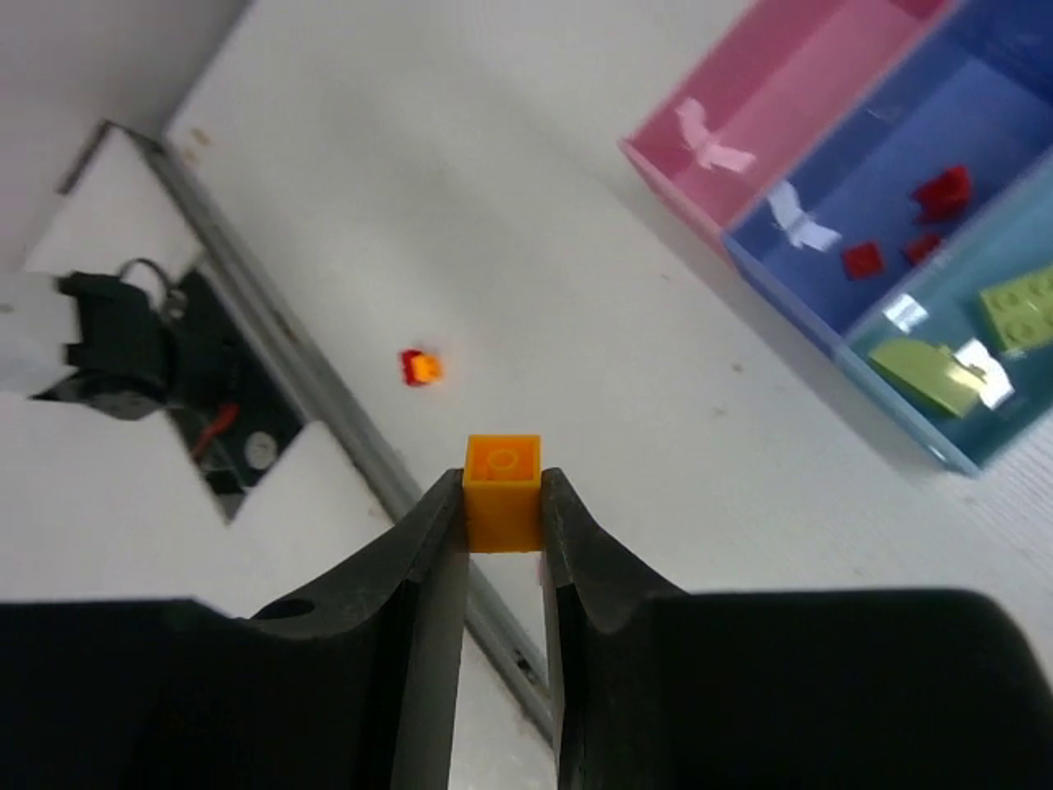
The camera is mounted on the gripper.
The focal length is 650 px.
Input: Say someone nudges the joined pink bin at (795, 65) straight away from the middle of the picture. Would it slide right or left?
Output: right
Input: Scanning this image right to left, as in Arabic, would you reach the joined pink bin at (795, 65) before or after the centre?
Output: before
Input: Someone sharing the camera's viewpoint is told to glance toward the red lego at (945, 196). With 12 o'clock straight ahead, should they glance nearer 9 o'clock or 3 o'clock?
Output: 3 o'clock
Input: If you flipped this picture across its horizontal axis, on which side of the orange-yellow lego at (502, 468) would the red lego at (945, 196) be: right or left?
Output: right
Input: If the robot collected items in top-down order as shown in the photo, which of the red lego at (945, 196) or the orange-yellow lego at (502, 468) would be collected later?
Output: the orange-yellow lego
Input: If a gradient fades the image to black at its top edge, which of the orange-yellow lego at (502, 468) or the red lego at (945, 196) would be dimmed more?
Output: the red lego
